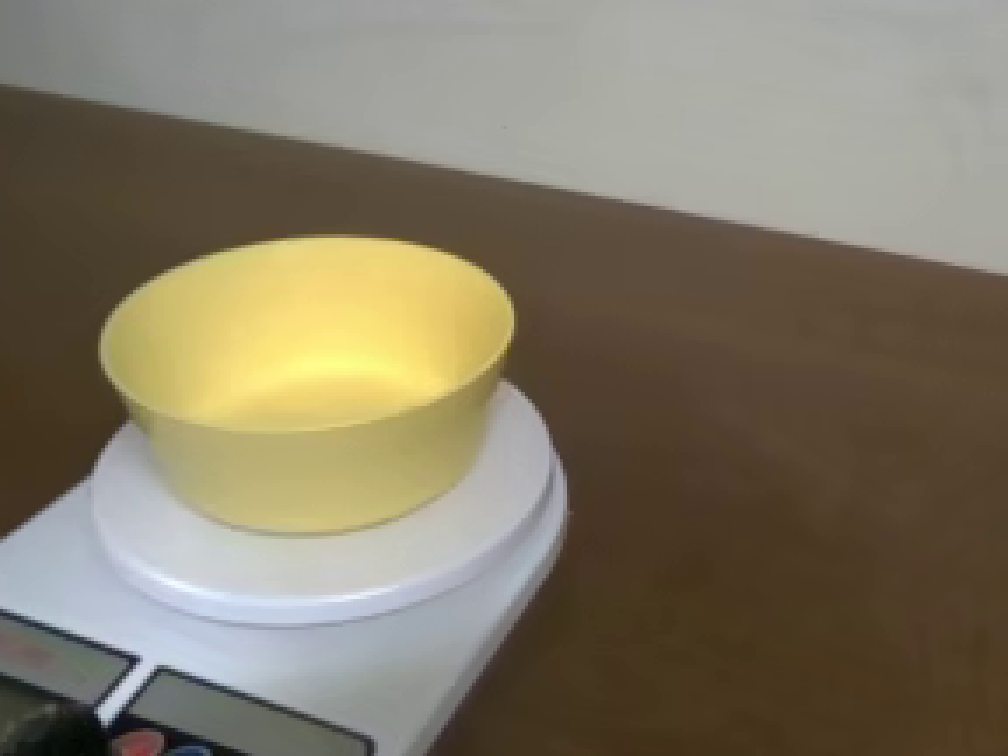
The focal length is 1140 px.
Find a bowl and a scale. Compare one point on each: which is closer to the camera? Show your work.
Bowl: pixel (309, 351), depth: about 39.4 cm
Scale: pixel (271, 656), depth: about 30.7 cm
Comparison: 30.7 < 39.4
Answer: scale
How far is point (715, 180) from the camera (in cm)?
64.4
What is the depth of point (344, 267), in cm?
39.1
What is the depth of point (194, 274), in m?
0.367
